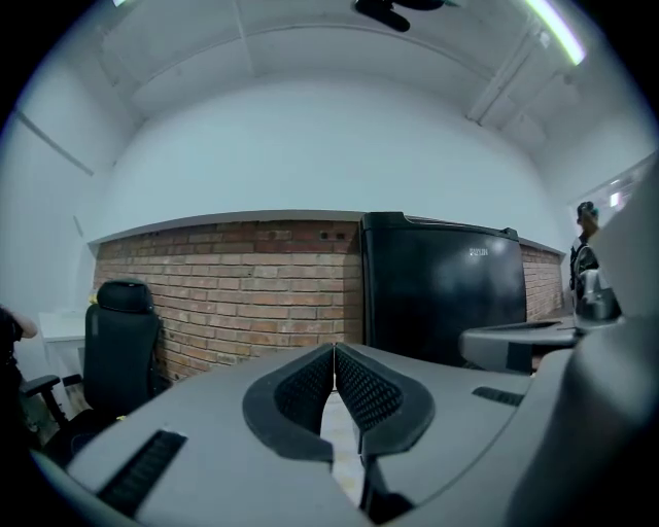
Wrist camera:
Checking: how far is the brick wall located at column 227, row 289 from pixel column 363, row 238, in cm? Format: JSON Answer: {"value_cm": 69.7}
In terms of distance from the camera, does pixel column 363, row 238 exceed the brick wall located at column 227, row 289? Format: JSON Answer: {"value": false}
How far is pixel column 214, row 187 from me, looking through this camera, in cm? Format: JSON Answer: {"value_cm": 59.5}
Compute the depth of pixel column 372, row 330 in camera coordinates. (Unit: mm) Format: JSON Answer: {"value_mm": 213}
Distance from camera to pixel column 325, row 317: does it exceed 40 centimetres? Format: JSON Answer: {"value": true}
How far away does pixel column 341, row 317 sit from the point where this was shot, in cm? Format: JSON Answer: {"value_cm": 65.6}
